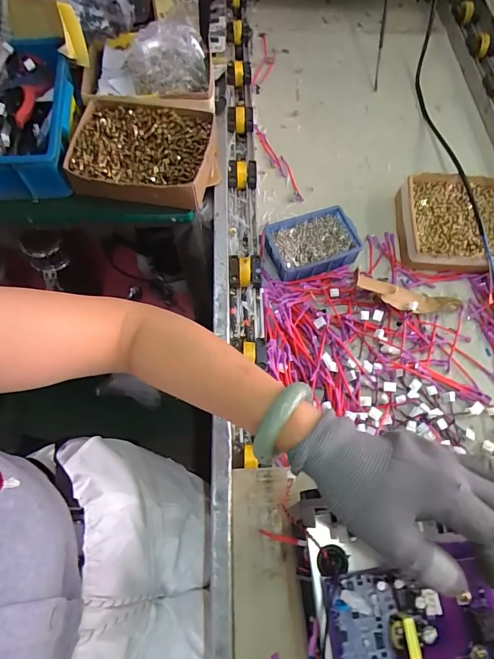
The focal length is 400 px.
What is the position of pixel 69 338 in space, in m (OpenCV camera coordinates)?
(-0.145, 0.007, 0.325)

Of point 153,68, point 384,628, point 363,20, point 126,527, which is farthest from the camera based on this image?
point 363,20

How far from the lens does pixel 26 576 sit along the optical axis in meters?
0.243

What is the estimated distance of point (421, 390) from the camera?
0.594 meters

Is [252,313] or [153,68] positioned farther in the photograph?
[153,68]

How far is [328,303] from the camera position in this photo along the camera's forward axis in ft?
2.163

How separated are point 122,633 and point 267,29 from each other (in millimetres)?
1381

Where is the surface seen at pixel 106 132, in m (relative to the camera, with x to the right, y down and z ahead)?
(-0.237, -0.332, 0.669)

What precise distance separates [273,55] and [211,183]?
0.576 metres

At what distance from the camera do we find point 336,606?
29.8cm

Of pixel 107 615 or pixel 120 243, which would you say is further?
pixel 120 243

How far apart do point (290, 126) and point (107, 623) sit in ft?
3.074

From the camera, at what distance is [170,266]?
3.138 feet

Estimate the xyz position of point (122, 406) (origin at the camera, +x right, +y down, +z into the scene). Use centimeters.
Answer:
(-39.4, 24.2, 125.4)

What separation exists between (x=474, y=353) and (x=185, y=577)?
1.782 feet

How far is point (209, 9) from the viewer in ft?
2.916

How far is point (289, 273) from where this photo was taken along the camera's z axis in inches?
25.71

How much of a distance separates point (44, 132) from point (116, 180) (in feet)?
0.459

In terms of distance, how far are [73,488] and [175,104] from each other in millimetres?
613

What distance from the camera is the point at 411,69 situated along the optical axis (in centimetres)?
89.7

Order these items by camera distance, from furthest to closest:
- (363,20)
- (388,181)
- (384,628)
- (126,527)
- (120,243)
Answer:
(363,20) → (120,243) → (388,181) → (126,527) → (384,628)

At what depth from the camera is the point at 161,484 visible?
563mm

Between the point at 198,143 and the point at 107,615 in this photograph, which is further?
the point at 198,143
